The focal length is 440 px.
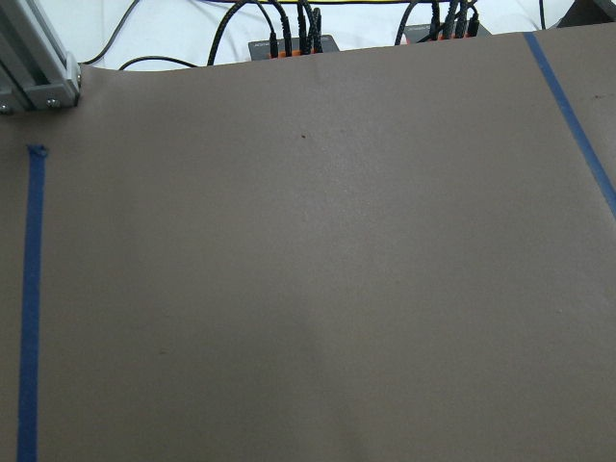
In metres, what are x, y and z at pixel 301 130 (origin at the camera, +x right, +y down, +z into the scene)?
(-0.006, -0.074, 0.333)

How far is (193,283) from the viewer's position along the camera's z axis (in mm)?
280

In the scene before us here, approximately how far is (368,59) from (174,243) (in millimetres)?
216

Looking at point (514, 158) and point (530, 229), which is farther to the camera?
point (514, 158)

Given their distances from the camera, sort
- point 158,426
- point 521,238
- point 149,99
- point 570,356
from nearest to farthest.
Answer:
1. point 158,426
2. point 570,356
3. point 521,238
4. point 149,99

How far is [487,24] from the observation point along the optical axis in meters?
0.535

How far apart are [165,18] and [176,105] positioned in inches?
9.51

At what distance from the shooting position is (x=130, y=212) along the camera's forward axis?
296 millimetres

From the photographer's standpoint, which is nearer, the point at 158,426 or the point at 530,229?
the point at 158,426

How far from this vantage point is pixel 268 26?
514mm

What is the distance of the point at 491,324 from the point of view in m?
0.282

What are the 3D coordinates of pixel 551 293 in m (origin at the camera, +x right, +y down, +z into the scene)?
(0.160, 0.042, 0.294)

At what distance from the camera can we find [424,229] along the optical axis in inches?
12.06

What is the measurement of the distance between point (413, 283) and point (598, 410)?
13.0 centimetres

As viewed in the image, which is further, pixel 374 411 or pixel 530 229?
pixel 530 229

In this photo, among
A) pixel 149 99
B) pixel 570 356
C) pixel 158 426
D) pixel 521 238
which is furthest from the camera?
pixel 149 99

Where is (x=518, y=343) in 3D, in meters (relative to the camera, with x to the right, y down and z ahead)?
(0.131, 0.071, 0.279)

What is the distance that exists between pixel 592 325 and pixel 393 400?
141mm

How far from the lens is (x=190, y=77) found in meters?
0.346

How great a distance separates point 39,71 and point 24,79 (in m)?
0.012

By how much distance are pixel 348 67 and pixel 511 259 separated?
0.635 ft

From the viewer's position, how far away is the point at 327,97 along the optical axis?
34.7 cm

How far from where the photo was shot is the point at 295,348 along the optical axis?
0.268 metres
